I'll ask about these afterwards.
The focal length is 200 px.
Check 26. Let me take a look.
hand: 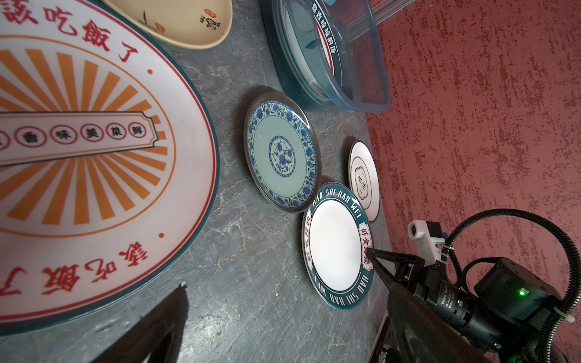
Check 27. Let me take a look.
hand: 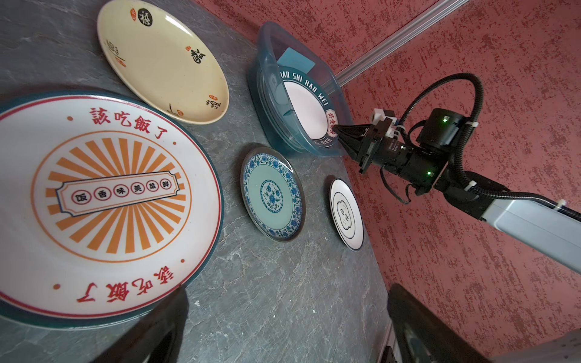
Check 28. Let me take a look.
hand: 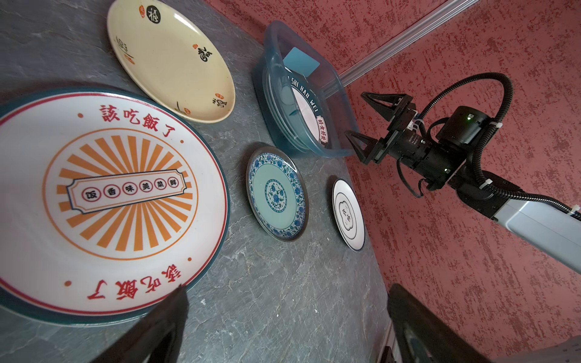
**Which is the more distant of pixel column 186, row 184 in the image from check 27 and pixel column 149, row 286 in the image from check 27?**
The farther one is pixel column 186, row 184 in the image from check 27.

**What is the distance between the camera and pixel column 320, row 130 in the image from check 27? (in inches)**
Close to 19.5 in.

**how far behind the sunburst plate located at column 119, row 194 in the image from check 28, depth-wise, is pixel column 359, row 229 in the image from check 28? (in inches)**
About 15.7 in further away.

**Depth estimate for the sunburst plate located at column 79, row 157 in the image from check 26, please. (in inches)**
5.0 in or so.

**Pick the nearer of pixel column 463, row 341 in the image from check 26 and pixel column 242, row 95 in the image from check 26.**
Pixel column 463, row 341 in the image from check 26.

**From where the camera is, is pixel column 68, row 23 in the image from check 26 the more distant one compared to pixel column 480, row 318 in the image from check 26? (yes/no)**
no

